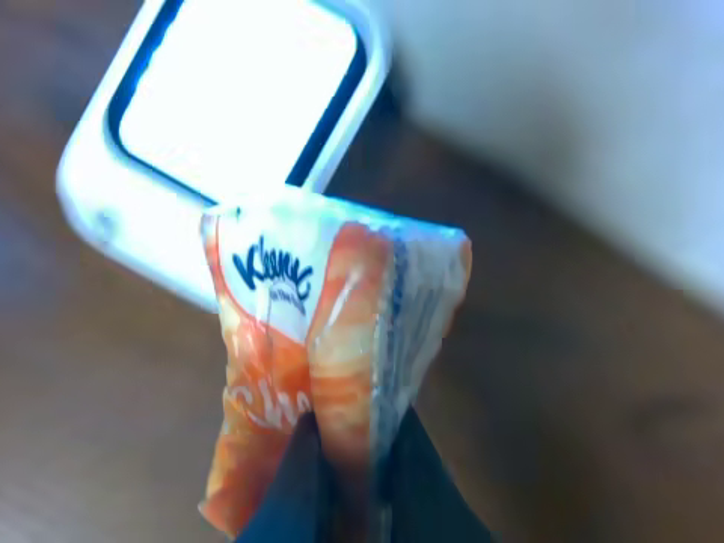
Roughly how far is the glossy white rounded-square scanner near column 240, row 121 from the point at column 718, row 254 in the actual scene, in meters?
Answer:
approximately 0.248 m
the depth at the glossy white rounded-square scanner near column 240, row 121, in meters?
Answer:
approximately 0.172 m
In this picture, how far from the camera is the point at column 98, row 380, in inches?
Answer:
approximately 8.1 in
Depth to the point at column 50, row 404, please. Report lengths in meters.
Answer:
approximately 0.200 m
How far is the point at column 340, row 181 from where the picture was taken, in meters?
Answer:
approximately 0.258 m
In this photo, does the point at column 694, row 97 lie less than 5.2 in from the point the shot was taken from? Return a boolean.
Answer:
false
